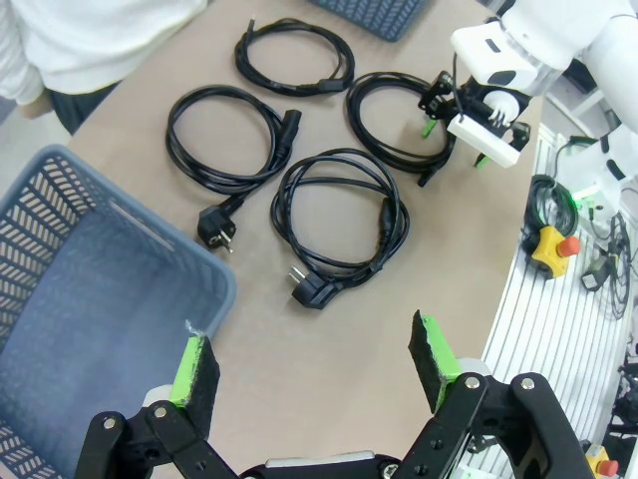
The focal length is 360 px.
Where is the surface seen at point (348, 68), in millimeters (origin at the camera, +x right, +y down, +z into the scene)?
(39, -255, 482)

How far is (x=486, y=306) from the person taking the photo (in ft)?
1.44

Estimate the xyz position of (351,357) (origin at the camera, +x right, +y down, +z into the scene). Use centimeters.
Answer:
(3.3, 12.3, 38.3)

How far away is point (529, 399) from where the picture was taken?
0.275ft

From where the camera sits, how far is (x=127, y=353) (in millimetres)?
328

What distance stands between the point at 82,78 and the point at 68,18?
104 mm

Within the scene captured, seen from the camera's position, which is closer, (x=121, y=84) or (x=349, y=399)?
(x=349, y=399)

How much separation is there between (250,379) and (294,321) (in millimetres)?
78

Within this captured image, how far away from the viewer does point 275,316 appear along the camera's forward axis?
0.38m

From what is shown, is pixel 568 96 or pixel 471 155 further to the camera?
pixel 568 96

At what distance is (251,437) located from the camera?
335mm

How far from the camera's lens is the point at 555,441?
0.07m

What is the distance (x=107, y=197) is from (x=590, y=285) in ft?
2.93

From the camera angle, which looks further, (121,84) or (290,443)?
(121,84)

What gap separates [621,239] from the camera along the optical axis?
0.73 m

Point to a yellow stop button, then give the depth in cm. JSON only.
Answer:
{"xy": [554, 244], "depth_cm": 61.1}

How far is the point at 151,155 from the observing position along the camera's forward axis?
39.4 cm

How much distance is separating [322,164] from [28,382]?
44.3cm
